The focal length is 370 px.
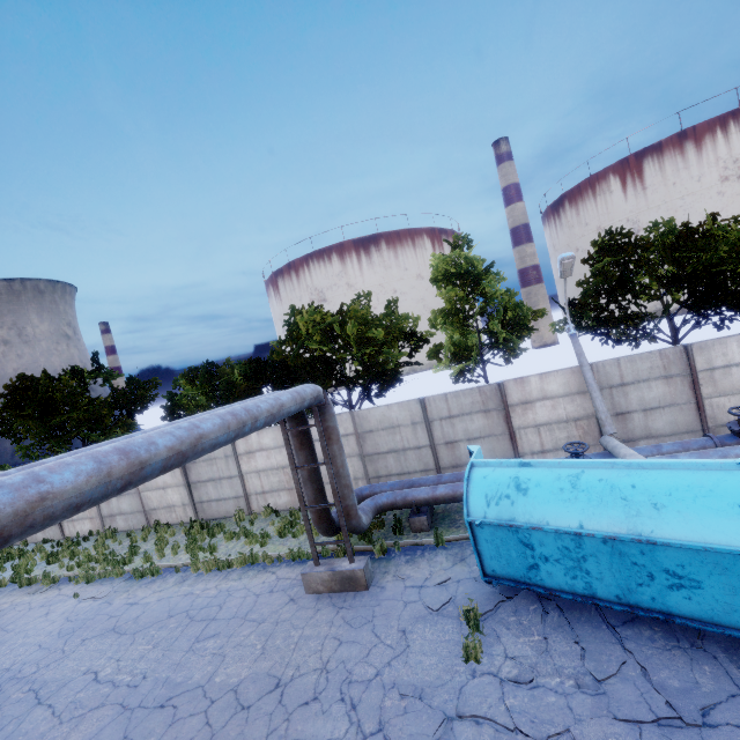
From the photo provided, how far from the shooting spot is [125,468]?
4.09 meters

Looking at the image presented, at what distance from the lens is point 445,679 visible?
250 inches

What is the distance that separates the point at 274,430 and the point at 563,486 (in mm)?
11920

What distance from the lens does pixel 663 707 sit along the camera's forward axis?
5059 millimetres

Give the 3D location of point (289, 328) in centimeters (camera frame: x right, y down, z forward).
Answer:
(-393, -201, 1808)

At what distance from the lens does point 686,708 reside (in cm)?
503

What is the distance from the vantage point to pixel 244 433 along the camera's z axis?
20.7 feet

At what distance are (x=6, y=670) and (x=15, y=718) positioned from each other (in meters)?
2.61

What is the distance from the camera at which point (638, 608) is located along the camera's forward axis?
6.02 m

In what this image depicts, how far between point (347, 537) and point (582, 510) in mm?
5607

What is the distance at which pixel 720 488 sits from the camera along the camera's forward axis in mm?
5477

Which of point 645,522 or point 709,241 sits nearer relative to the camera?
point 645,522

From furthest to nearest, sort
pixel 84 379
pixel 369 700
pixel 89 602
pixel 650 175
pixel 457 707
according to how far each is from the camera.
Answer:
1. pixel 650 175
2. pixel 84 379
3. pixel 89 602
4. pixel 369 700
5. pixel 457 707

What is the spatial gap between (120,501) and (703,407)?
2465 centimetres

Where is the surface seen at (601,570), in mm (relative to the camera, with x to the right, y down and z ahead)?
(3909, 3382, 6238)

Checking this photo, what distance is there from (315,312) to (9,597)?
16.0 m

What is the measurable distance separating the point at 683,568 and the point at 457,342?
1580 cm

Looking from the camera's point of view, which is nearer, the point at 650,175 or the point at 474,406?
the point at 474,406

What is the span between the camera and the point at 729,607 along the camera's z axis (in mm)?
5273

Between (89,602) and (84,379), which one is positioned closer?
(89,602)

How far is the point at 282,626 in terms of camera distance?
8711 mm

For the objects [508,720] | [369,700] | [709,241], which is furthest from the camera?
[709,241]

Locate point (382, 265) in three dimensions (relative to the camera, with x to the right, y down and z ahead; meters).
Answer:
(2.57, -22.13, 78.25)
